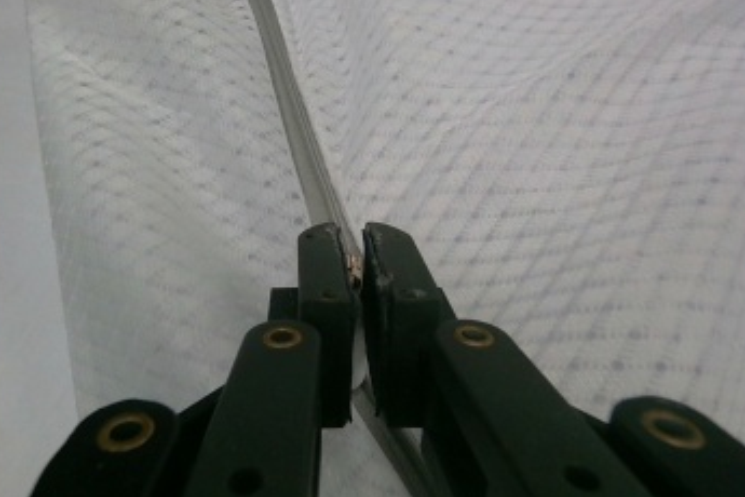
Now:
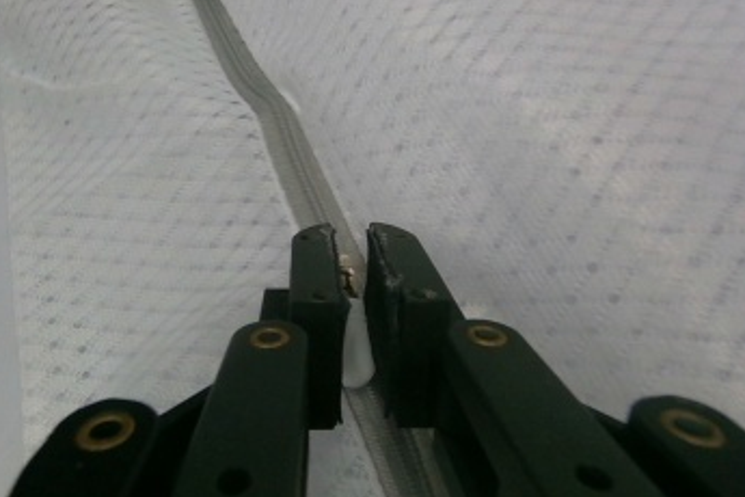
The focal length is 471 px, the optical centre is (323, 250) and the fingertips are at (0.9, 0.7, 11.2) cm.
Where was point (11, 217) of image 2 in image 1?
[53, 187]
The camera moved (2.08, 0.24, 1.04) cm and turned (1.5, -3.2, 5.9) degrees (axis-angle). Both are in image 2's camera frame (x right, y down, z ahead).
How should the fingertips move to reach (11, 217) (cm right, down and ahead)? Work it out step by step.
In image 1: (53, 187)
Lens distortion: small
With the camera's turn undone = (53, 187) rotated by (-1.5, 3.2, -5.9) degrees = (83, 227)
Parallax in x = 83 - 11 = 72 px
Pixels from centre = 83 - 323 = -240 px
Depth = (focal length * move right - pixels from centre * move ahead) / parallax = (471 * 2.08 - (-240) * 1.04) / 72 = (979.68 - (-249.6)) / 72 = 1229.28 / 72 = 17.1 cm
Right of the camera = (x - centre x) * depth / focal length = (11 - 323) * 17.1 / 471 = -11.3 cm
Down from the camera = (y - centre y) * depth / focal length = (217 - 250) * 17.1 / 471 = -1.2 cm
Offset = (right, down, depth) - fingertips = (-11.3, -1.2, 17.1) - (0.9, 0.7, 11.2) = (-12.2, -1.9, 5.9) cm
If I closed now, would that point be between the fingertips? no
